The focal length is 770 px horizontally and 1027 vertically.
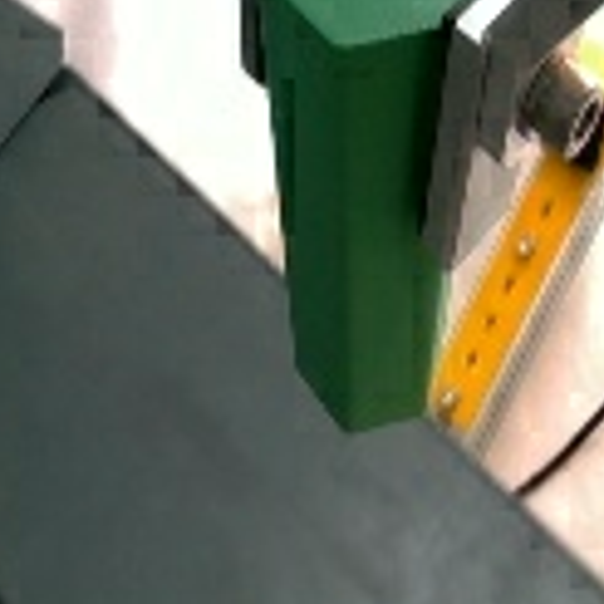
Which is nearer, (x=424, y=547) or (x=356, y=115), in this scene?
(x=356, y=115)

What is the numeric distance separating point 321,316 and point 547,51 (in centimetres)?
7.3

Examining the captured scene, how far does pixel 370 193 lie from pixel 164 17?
0.579 metres

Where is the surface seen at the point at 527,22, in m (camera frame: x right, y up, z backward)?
(0.030, 0.028, -0.102)

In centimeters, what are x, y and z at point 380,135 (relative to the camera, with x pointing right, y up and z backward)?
(1.3, 2.0, -12.4)

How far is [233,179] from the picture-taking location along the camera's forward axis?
59.5cm

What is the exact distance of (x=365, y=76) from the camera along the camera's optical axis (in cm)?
11.6

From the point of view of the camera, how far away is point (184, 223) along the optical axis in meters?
0.484

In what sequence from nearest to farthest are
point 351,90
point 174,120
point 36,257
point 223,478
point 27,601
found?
point 351,90 → point 27,601 → point 223,478 → point 36,257 → point 174,120

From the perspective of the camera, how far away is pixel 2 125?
531mm

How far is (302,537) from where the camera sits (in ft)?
1.186

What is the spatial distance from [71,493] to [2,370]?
0.256ft

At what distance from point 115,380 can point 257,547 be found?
11.0 cm

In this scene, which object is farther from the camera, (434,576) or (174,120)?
(174,120)

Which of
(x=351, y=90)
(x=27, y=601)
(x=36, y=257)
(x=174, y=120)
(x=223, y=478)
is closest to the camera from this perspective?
(x=351, y=90)

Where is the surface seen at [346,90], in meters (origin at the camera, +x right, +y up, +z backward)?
(0.007, 0.024, -0.117)

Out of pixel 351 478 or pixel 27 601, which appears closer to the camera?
pixel 27 601

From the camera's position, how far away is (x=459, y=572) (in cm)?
35.3

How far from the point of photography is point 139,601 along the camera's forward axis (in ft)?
1.127

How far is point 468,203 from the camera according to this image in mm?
125

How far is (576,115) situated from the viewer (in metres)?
0.107

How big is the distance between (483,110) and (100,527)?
29.8 cm

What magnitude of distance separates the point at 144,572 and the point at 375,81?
0.902 feet
